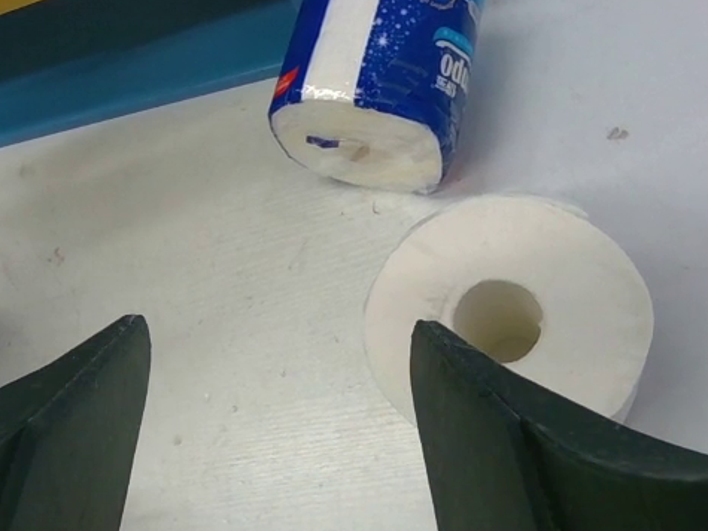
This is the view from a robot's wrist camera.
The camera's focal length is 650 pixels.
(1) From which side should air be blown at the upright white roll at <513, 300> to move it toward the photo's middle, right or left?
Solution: right
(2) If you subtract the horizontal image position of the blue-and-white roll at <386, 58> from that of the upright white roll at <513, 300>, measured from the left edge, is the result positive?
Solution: yes
